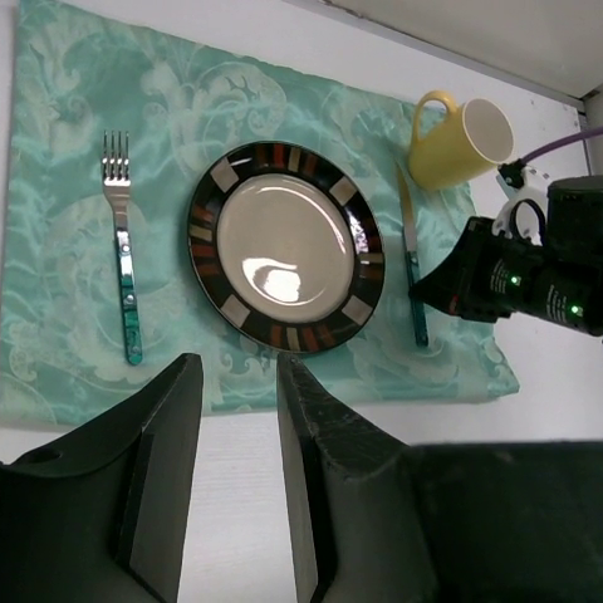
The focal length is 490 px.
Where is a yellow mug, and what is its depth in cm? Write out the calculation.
Pixel: (471, 141)
Edges: (412, 138), (512, 150)
Apparent size = √((512 - 412)² + (150 - 138)²) = 101 px
Actual size ≈ 11.2 cm
Distance from the camera = focal length · actual size / apparent size = 490 · 11.2 / 101 = 54.3 cm
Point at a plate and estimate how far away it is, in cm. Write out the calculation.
Pixel: (284, 239)
Edges: (236, 148), (334, 345)
Apparent size = √((334 - 236)² + (345 - 148)²) = 220 px
Actual size ≈ 22.3 cm
Distance from the camera = focal length · actual size / apparent size = 490 · 22.3 / 220 = 49.7 cm
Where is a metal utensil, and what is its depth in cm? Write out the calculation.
Pixel: (117, 153)
Edges: (113, 130), (128, 362)
Apparent size = √((128 - 113)² + (362 - 130)²) = 232 px
Actual size ≈ 21.9 cm
Distance from the camera = focal length · actual size / apparent size = 490 · 21.9 / 232 = 46.3 cm
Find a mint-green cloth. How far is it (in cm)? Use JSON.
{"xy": [94, 74], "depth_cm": 46.6}
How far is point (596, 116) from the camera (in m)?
0.849
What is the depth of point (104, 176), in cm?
45.2
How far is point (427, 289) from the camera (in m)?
0.539
